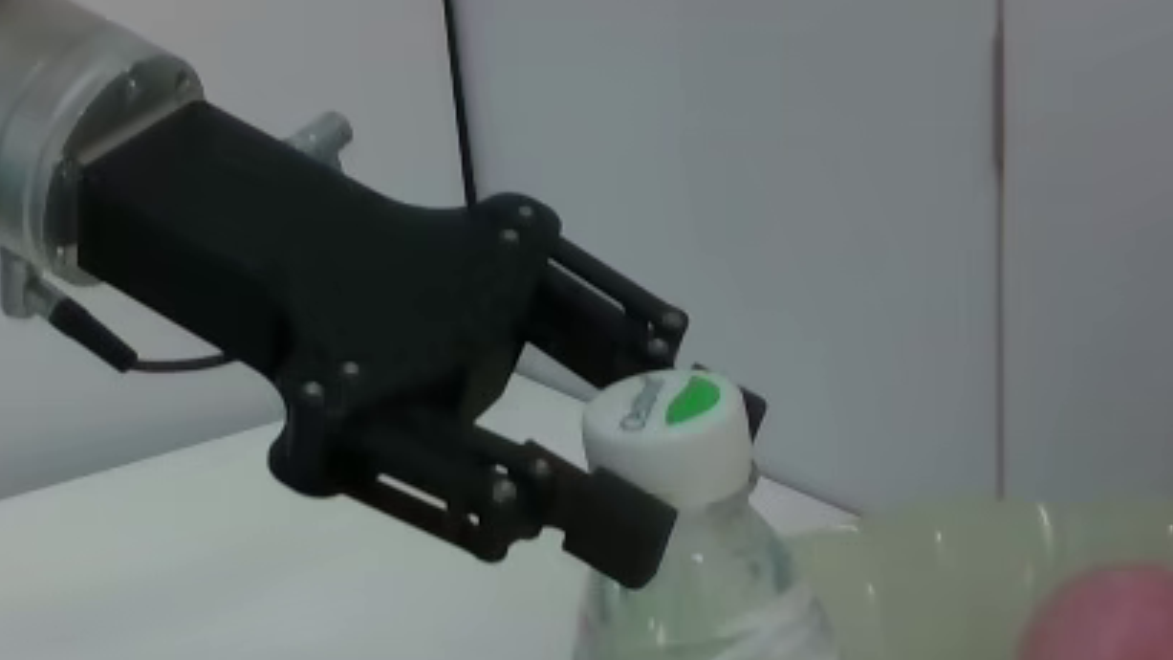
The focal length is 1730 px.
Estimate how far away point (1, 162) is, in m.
0.39
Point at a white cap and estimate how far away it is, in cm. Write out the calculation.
Position in the image: (666, 434)
Opposite edges: (586, 449), (748, 433)
Span in the image = sqrt((748 - 586)**2 + (449 - 433)**2) = 163 px
Real span ~ 3.4 cm
Distance from the camera = focal length * real span / span in the image = 1730 * 3.4 / 163 = 36.1 cm
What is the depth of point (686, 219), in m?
0.80
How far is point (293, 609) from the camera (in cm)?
73.2
